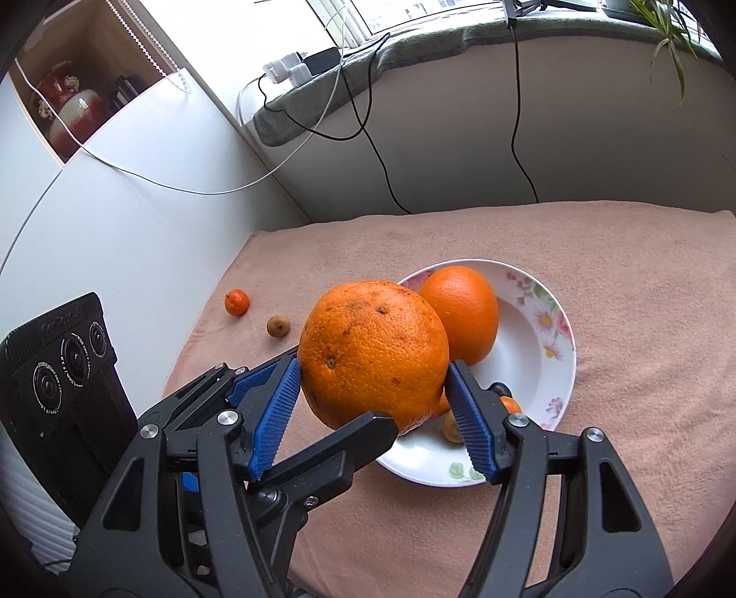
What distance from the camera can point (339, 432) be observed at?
8.3 centimetres

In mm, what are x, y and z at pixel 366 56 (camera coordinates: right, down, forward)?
(-5, -332, 301)

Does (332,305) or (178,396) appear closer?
(332,305)

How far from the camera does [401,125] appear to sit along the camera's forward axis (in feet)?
1.224

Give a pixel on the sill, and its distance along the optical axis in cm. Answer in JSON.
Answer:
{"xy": [414, 51], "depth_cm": 26.9}

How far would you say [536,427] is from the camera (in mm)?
67

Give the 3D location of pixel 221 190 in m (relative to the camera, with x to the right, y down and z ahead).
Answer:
(-0.289, -0.195, 0.471)

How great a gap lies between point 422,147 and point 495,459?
0.428 metres

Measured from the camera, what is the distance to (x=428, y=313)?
0.118m

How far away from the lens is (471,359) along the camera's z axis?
17.8 cm

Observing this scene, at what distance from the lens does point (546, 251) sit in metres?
0.230

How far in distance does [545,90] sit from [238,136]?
56.0 centimetres

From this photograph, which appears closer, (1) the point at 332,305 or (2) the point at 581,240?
(1) the point at 332,305

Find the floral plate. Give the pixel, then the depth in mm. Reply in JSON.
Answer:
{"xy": [548, 368], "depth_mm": 160}

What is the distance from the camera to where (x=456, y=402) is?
3.90 inches

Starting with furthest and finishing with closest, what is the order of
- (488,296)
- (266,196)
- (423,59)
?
(266,196) > (423,59) > (488,296)

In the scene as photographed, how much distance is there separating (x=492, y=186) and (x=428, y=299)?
0.319m

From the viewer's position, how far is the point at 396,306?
114 millimetres

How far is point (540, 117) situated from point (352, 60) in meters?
0.285
